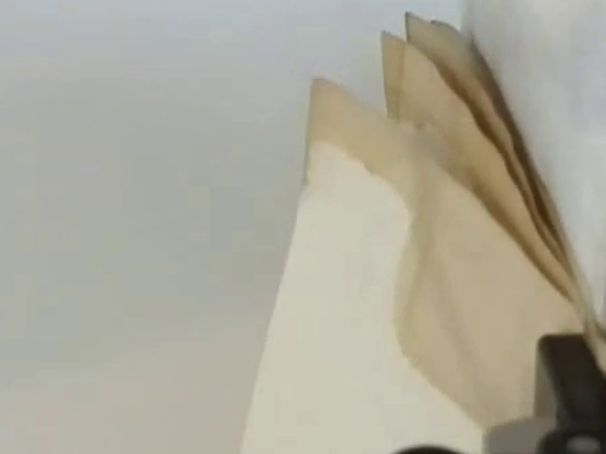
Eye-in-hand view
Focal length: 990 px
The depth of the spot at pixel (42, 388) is 0.452 m.
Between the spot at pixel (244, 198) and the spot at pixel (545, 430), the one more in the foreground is the spot at pixel (545, 430).
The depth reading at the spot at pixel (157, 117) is 0.514 m.
